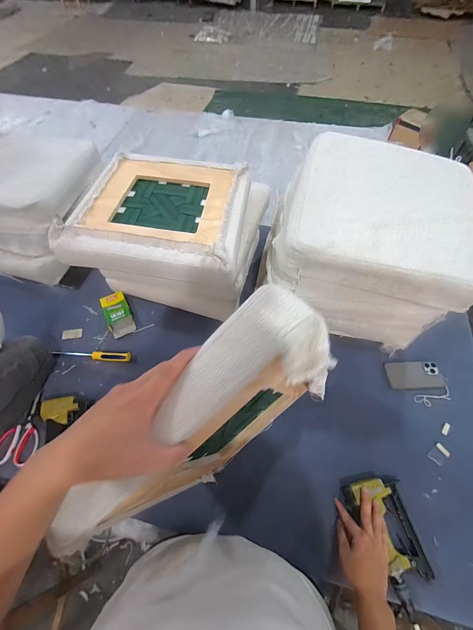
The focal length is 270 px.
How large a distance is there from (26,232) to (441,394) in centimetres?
147.8

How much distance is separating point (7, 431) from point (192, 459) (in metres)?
0.602

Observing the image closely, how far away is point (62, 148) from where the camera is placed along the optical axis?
46.99 inches

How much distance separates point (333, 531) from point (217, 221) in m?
0.804

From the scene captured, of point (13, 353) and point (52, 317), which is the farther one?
point (52, 317)

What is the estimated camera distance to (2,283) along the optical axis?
1.059 m

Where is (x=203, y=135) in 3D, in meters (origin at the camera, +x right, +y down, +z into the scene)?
(-0.240, -1.291, 1.963)

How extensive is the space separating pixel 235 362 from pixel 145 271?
1.611ft

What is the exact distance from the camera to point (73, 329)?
36.05 inches

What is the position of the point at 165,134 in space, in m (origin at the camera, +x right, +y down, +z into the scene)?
(-0.522, -1.323, 1.991)

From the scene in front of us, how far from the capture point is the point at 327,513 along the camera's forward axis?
0.653 m

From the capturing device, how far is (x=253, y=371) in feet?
1.026

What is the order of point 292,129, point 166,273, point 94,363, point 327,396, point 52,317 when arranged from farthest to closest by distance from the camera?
1. point 292,129
2. point 52,317
3. point 94,363
4. point 327,396
5. point 166,273

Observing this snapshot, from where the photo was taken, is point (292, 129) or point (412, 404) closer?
point (412, 404)

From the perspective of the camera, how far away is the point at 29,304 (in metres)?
1.006

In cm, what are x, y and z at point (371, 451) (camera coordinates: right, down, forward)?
(36.4, 36.7, 73.2)

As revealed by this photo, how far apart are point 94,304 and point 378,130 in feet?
7.660

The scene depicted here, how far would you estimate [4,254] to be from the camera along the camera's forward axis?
1029 mm

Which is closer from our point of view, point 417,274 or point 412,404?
point 417,274

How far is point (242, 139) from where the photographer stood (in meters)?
1.925

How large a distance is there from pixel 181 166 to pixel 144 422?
0.812 metres

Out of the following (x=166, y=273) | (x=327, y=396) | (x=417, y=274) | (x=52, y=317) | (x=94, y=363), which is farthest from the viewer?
(x=52, y=317)

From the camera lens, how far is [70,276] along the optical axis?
1.036 meters
